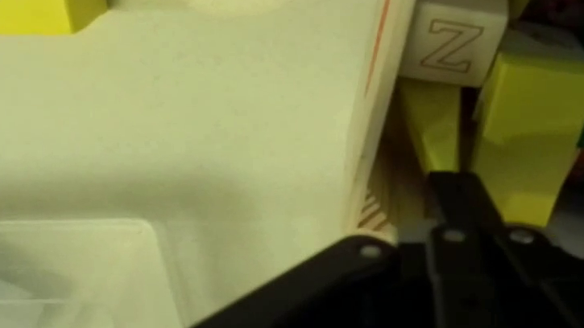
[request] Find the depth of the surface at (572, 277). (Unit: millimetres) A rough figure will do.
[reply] around 102 mm
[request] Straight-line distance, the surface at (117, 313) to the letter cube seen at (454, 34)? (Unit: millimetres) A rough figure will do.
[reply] around 221 mm
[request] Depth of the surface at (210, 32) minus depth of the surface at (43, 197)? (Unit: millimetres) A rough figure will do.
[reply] around -46 mm
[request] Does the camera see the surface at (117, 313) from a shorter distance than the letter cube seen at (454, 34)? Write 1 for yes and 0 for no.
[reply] 0
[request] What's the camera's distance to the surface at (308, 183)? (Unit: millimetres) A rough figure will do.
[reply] around 253 mm
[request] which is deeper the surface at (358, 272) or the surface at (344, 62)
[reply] the surface at (344, 62)
